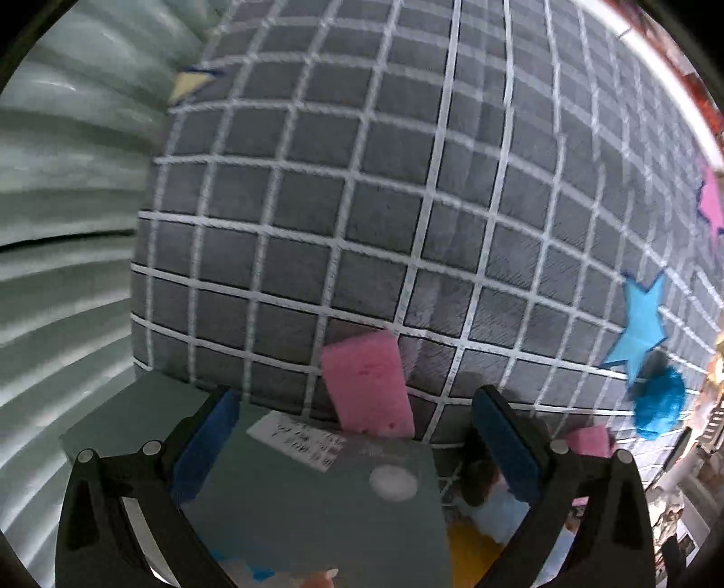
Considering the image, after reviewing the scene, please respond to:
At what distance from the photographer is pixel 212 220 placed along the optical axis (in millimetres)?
157

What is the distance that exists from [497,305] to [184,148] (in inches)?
9.60

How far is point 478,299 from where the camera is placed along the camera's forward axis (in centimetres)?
16.7

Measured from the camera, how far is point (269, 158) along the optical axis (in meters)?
0.149

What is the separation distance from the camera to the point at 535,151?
144 mm

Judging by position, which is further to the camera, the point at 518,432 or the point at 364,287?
the point at 364,287

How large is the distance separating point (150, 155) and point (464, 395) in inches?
11.67

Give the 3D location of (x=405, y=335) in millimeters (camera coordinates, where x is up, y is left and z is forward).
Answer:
(-17, -32, 172)

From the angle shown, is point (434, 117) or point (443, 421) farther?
point (443, 421)

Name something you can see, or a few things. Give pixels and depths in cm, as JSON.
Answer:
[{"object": "pink sponge", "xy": [368, 383], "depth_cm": 17.2}, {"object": "checked mat", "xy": [362, 204], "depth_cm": 15.6}]

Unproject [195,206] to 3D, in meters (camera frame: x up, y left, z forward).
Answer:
(0.068, 0.107, 0.155)

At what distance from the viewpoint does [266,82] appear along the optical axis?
136 mm

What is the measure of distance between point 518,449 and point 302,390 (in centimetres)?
14.3

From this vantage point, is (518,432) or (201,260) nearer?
(518,432)

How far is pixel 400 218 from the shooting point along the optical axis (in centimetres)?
15.7

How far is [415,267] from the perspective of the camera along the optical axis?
0.163 m

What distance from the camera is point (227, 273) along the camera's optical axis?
0.164 meters

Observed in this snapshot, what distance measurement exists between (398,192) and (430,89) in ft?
0.269
